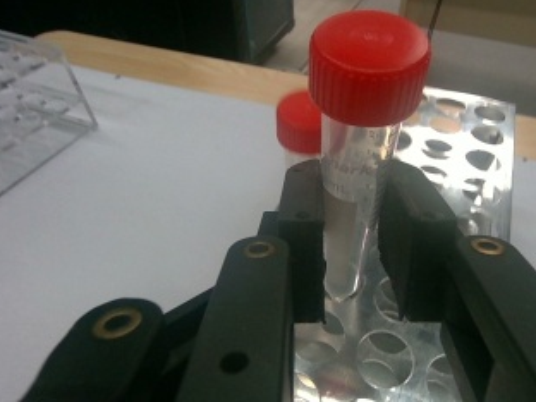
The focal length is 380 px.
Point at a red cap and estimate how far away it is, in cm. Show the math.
Position in the image: (298, 112)
Edges: (298, 91), (298, 152)
Size in the image = 152 − 91 = 61 px
Physical size ≈ 2.0 cm
Depth = focal length × physical size / size in the image = 380 × 2.0 / 61 = 12.5 cm
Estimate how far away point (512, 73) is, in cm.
183.8
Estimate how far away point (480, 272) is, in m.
0.07
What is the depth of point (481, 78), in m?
1.79
